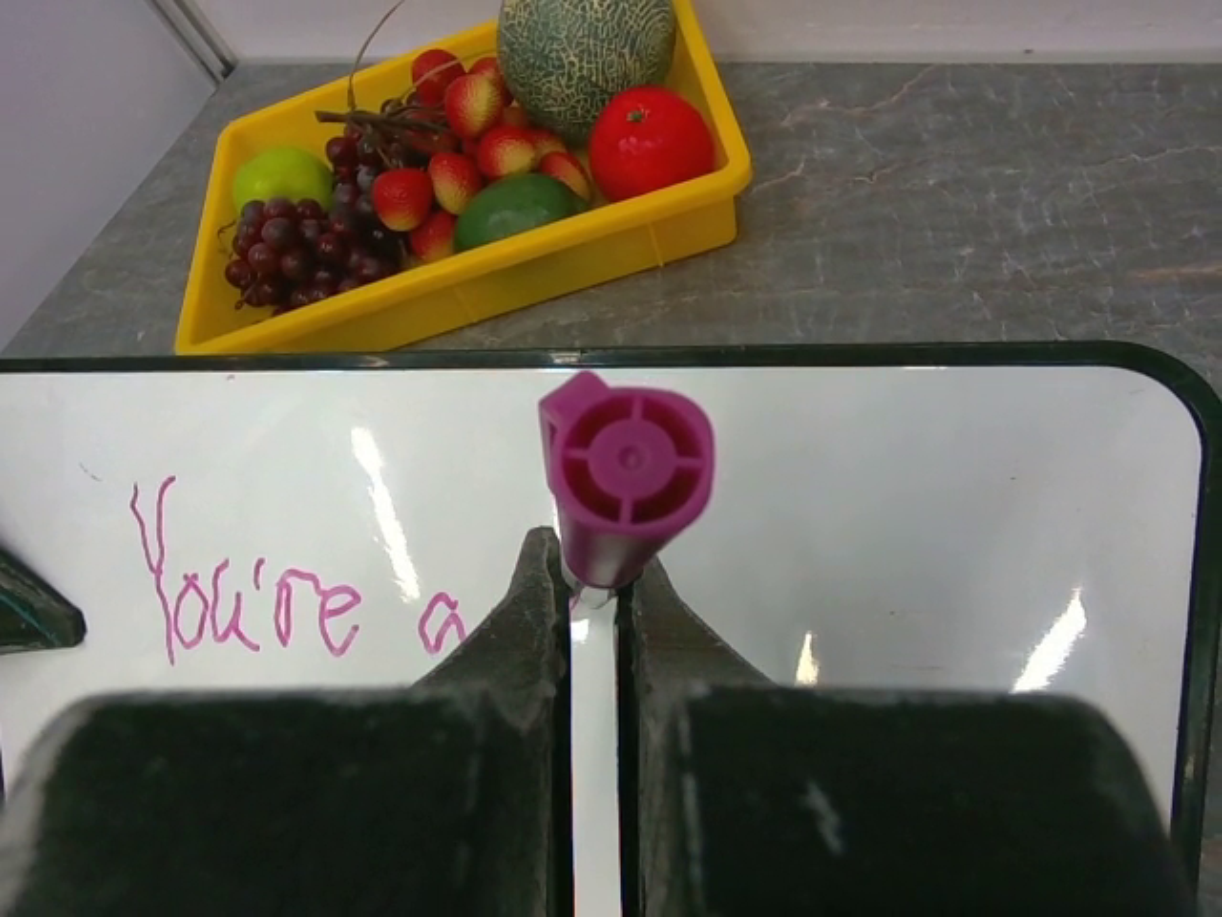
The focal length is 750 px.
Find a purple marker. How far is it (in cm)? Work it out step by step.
Pixel: (625, 449)
Edge pixels: (548, 485), (712, 470)
Span in the image = sqrt((712 - 548)^2 + (485 - 470)^2) = 165 px
Real span ≈ 1.4 cm
Distance from the camera = focal length * real span / span in the image = 750 * 1.4 / 165 = 6.4 cm
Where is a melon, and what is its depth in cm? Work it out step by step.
Pixel: (569, 56)
Edge pixels: (503, 72), (667, 72)
Span in the image = 667 - 503 = 164 px
Real span ≈ 10.8 cm
Distance from the camera = focal length * real span / span in the image = 750 * 10.8 / 164 = 49.4 cm
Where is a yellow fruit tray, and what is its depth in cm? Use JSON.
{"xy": [604, 243], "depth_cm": 43.9}
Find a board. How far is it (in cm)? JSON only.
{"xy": [923, 520], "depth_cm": 17.9}
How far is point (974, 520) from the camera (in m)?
0.176
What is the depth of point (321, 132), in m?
0.584
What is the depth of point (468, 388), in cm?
21.7
